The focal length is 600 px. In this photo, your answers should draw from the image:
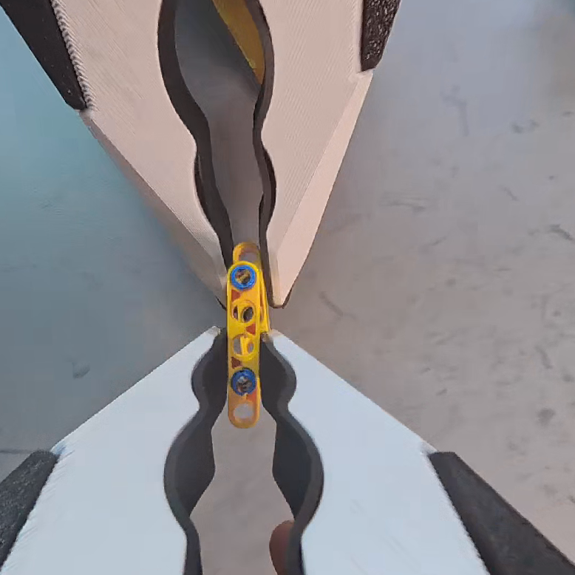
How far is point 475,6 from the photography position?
0.209m

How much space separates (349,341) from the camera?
0.610ft

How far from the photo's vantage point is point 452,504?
83mm

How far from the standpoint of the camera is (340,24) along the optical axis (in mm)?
133

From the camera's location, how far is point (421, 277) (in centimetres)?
19.0

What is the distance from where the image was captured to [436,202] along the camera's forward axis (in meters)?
0.195

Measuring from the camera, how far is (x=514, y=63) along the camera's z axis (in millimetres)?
205

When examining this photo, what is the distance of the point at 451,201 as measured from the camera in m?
0.196

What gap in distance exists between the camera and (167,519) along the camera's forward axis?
77mm
